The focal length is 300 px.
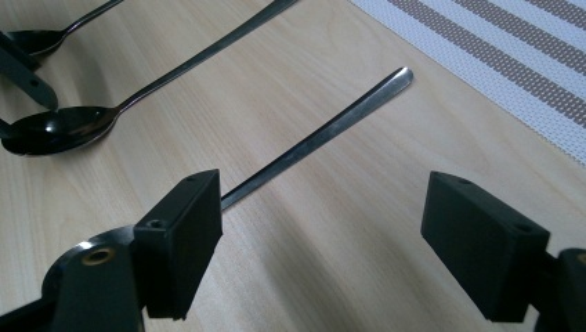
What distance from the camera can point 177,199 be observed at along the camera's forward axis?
7.3cm

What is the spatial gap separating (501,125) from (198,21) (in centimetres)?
18.1

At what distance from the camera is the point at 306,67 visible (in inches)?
6.41

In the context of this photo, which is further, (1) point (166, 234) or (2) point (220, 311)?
(2) point (220, 311)

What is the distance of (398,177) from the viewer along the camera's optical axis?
0.425 feet

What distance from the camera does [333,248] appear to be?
123mm

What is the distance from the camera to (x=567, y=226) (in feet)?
0.365

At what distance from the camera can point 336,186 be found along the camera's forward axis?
13.3 cm

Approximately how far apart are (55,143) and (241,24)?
0.400 feet

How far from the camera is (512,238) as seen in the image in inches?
2.43

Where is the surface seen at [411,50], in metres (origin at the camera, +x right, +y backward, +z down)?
(0.061, -0.155, -0.060)

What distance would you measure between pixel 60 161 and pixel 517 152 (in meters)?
0.229

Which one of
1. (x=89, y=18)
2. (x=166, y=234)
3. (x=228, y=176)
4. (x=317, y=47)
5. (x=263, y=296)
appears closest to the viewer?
(x=166, y=234)

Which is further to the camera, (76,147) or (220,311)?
(76,147)

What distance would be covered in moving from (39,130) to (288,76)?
0.131 meters

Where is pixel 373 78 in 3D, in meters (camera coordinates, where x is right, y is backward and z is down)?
(0.041, -0.152, -0.044)

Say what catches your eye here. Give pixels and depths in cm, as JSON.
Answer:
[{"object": "wooden table", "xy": [344, 227], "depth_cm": 12.5}, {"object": "striped placemat", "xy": [512, 56], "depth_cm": 14.4}, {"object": "spoon handle", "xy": [324, 132], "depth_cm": 14.5}]

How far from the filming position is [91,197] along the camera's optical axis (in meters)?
0.154
